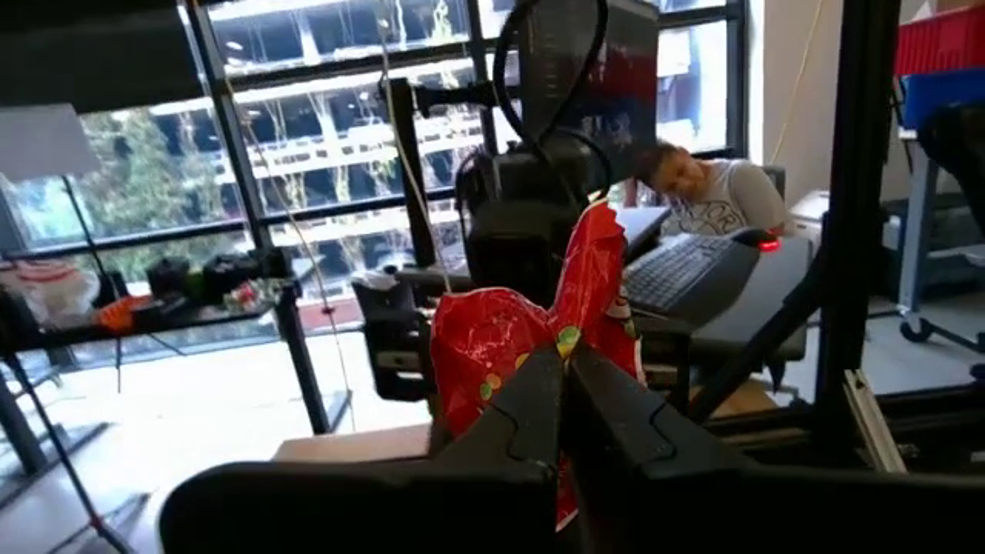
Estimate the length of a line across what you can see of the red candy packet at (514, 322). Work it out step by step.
Real span ≈ 4.8 cm
Opposite edges: (431, 347), (619, 292)
Apparent span = sqrt((619 - 431)^2 + (347 - 292)^2) = 196 px
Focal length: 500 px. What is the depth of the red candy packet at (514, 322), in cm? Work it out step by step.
Distance from the camera = focal length * real span / apparent span = 500 * 4.8 / 196 = 12.2 cm
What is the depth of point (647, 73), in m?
1.14
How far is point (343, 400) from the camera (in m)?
2.61
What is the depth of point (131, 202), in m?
3.19
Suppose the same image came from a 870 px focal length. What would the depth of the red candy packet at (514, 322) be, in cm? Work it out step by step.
Distance from the camera = focal length * real span / apparent span = 870 * 4.8 / 196 = 21.3 cm
